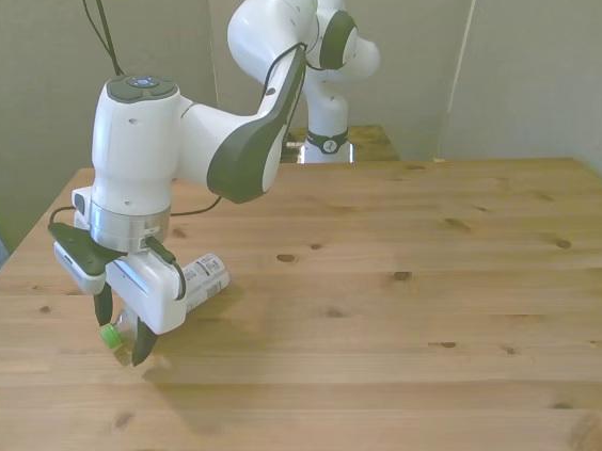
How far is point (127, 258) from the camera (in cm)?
46.4
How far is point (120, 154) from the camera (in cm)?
40.2
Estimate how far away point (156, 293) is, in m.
0.434
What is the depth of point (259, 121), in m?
0.487
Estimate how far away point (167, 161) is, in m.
0.427
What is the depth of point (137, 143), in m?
0.399
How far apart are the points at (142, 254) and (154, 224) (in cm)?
3.6
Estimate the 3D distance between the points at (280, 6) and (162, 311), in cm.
44.2
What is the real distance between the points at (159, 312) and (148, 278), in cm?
3.8
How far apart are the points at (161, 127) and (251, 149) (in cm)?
10.0
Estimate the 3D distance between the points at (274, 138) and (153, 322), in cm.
24.4
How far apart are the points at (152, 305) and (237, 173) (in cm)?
16.8
